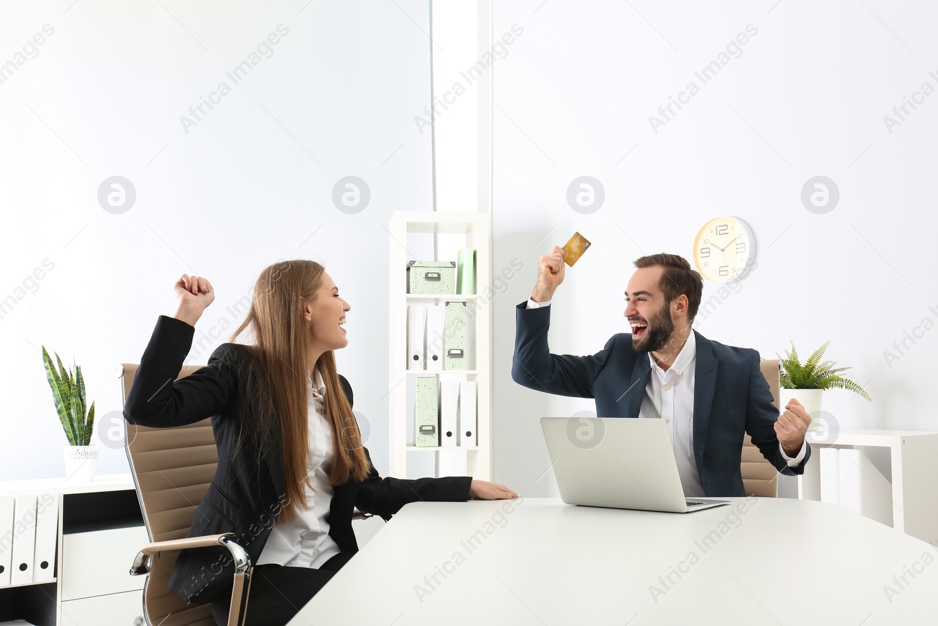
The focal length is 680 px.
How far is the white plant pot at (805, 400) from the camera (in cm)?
230.1
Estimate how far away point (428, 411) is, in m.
3.393
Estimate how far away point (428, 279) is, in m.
3.461
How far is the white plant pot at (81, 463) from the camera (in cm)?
275.0
